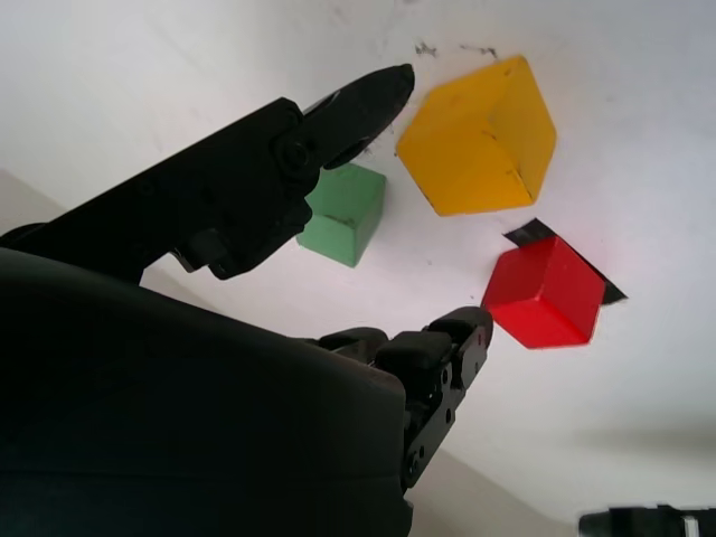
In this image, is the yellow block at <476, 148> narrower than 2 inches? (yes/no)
no
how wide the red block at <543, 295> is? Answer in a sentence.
Side to side, the width of the red block at <543, 295> is about 3.0 inches.
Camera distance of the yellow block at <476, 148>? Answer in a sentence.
Seen from the camera, the yellow block at <476, 148> lies at a depth of 7.1 inches.
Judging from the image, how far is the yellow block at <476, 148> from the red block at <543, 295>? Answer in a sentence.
Taking depth into account, the yellow block at <476, 148> and the red block at <543, 295> are 4.1 inches apart.
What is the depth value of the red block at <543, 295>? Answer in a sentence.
The z-distance from the camera to the red block at <543, 295> is 9.6 inches.
